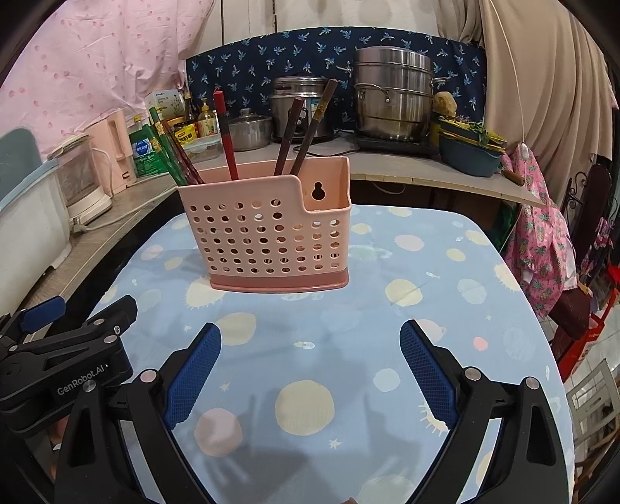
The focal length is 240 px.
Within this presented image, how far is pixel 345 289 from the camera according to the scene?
0.971 ft

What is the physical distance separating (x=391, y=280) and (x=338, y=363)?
136 millimetres

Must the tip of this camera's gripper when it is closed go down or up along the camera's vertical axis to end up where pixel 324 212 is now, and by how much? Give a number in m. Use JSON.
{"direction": "up", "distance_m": 0.084}

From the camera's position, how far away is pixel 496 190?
506 millimetres

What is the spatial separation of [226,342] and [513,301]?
0.381 meters

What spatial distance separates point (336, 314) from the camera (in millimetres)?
266

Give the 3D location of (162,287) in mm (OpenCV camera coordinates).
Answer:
(-226, 41, 311)

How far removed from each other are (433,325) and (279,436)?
198mm

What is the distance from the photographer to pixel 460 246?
352 mm

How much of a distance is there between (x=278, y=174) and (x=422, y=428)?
26.8 cm

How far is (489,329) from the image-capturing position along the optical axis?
0.730 feet

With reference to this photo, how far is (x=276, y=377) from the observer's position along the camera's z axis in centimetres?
21.0

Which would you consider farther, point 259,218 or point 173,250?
point 173,250

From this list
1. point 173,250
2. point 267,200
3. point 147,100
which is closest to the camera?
point 267,200

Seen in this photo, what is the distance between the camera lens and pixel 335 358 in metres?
0.223

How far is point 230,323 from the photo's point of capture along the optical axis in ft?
0.853

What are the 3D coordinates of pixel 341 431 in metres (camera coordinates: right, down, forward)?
(0.025, 0.145, 0.165)

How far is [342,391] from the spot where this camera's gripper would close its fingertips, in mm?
109

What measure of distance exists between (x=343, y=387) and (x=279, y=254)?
15.5cm

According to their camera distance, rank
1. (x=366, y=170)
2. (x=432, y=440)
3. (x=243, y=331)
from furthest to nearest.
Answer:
(x=366, y=170)
(x=243, y=331)
(x=432, y=440)

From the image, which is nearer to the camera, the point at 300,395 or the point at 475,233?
the point at 300,395

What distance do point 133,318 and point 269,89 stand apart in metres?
1.157

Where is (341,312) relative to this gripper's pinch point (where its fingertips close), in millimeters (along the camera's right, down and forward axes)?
(33, 22, 139)

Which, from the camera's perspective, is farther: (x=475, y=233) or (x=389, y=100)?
(x=389, y=100)

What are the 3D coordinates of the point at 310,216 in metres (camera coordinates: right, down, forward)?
(-0.001, -0.044, 0.239)

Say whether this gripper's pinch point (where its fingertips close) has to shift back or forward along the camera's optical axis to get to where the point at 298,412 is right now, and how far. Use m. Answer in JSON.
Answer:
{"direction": "forward", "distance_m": 0.052}

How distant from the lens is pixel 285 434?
16.5cm
